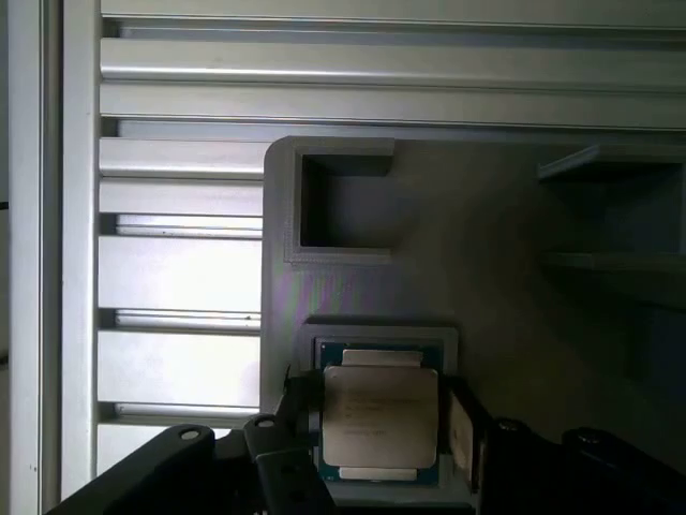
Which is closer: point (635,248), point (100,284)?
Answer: Point (635,248)
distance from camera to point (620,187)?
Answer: 15.5cm
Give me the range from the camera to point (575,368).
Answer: 16.7cm
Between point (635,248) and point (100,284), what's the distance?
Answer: 20.6cm
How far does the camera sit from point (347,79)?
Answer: 17.1cm
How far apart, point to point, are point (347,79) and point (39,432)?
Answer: 19.5cm
